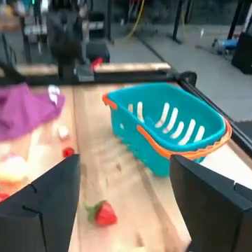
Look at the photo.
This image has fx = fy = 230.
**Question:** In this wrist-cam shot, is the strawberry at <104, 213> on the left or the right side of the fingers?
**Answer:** left

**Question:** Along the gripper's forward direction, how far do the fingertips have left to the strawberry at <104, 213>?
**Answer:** about 0.161 metres

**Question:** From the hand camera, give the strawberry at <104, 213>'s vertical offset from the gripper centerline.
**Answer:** down: 0.174 metres

